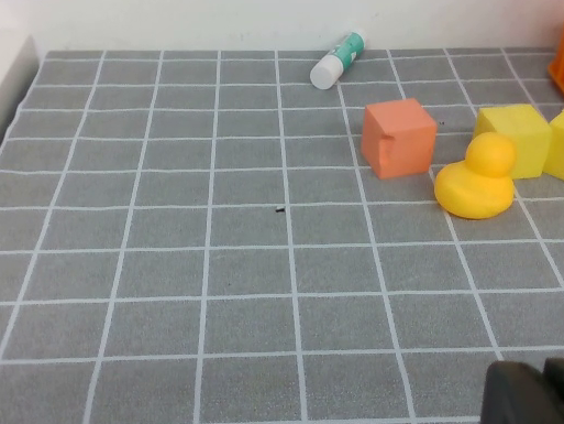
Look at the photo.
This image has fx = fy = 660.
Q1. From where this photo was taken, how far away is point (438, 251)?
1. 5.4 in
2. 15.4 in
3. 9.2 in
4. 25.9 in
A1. 2.

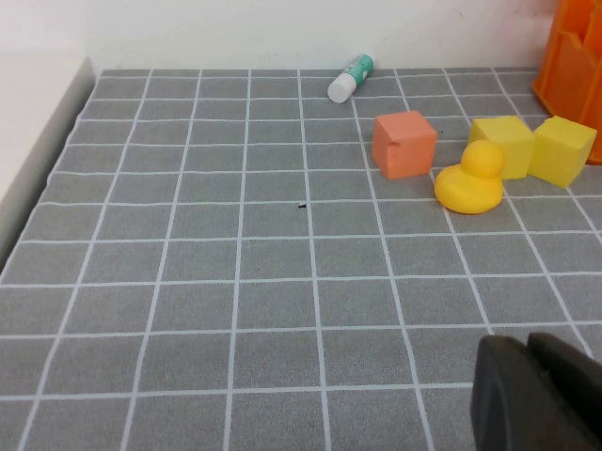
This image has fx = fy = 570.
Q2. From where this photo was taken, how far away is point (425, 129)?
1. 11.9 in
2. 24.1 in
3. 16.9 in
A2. 3.

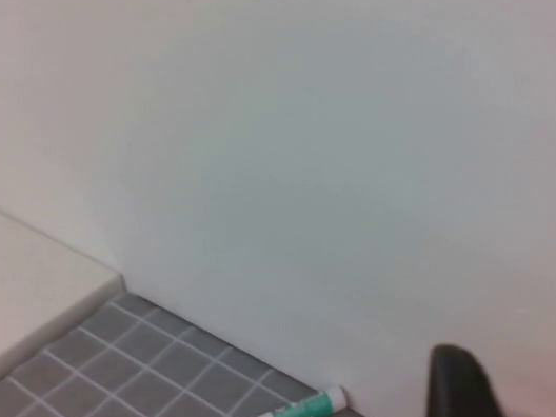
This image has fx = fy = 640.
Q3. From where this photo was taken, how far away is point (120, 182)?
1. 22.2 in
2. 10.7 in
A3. 1.

